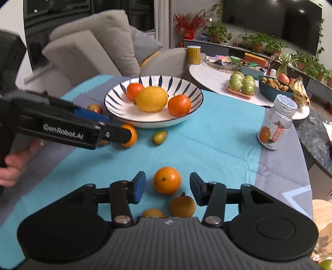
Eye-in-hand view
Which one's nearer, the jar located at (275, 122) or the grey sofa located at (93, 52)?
jar

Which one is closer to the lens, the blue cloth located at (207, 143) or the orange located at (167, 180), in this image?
orange

